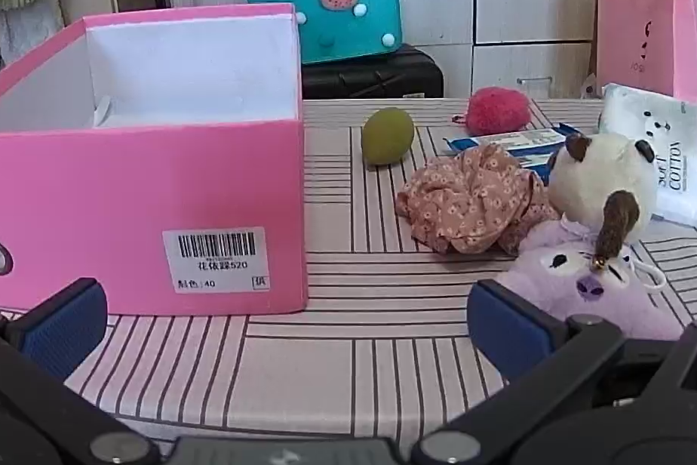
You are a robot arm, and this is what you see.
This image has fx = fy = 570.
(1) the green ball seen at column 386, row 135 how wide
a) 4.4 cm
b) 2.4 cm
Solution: a
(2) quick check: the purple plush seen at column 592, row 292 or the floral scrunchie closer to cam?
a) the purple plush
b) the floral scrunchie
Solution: a
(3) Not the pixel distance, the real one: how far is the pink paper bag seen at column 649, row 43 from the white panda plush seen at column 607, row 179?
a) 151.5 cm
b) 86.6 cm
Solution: b
